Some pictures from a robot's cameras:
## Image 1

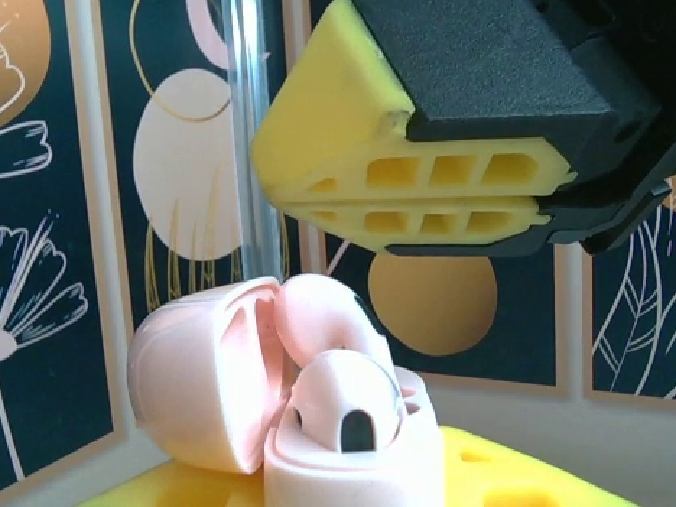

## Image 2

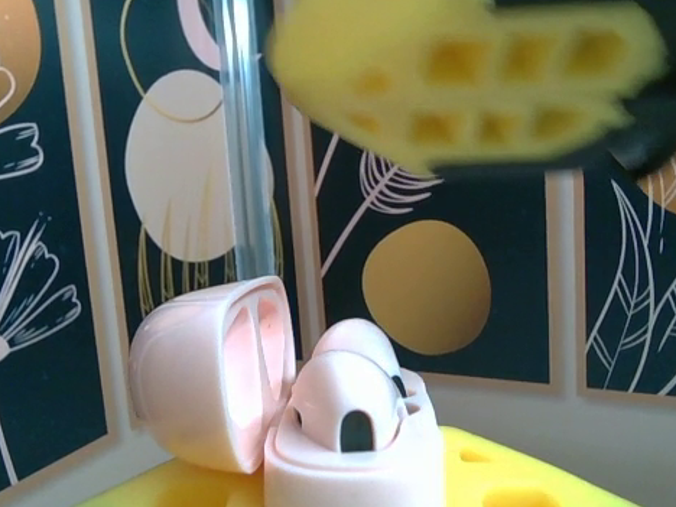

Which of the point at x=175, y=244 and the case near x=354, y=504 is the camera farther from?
point at x=175, y=244
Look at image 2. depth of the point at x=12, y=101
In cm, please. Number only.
53.5
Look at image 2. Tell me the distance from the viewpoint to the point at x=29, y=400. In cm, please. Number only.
55.3
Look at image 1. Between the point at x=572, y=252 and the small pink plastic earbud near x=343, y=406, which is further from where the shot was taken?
point at x=572, y=252
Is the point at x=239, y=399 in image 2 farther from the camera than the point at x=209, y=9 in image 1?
no
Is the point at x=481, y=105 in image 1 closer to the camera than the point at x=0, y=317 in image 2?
yes
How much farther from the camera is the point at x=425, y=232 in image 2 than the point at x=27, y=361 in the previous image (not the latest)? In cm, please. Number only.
19.0
